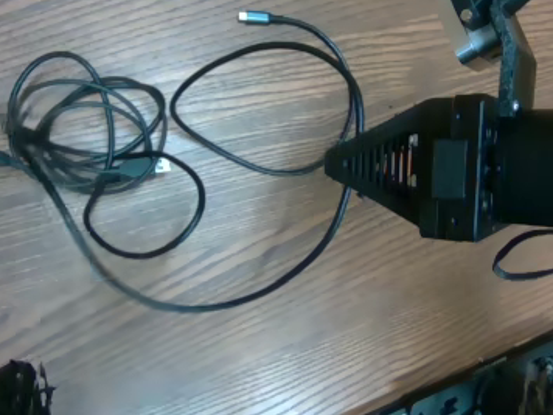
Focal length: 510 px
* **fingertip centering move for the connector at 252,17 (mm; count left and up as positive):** (36, 29)
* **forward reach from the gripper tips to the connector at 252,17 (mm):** 435
